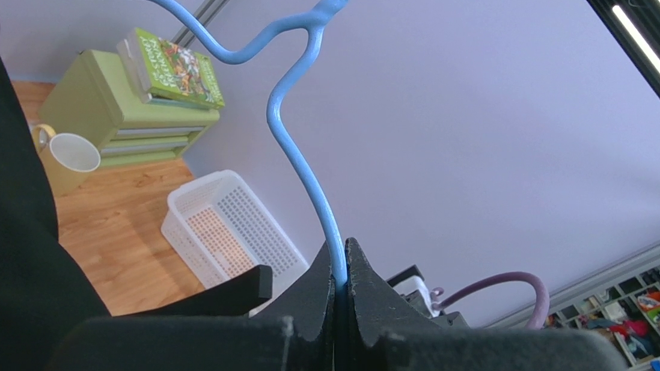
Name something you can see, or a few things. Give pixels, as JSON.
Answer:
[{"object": "hanger", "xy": [271, 106]}]

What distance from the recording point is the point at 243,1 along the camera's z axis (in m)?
0.967

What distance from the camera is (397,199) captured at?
90.1cm

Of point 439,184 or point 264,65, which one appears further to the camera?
point 264,65

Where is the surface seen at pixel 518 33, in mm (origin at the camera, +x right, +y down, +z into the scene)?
(372, -300, 755)

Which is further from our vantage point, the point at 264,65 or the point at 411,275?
the point at 264,65

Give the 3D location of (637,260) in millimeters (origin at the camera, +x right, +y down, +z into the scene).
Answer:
(605, 148, 736)

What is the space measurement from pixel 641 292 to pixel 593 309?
553mm

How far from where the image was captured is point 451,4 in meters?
0.789

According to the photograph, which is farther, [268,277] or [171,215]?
[171,215]

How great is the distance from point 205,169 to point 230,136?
0.413 feet

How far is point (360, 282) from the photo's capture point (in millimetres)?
95

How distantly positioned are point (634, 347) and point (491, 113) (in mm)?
4824

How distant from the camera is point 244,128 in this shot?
3.321ft

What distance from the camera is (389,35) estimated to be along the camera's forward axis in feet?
2.770

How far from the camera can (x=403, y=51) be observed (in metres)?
0.839

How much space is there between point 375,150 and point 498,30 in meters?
0.352

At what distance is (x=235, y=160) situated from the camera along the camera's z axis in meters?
1.041
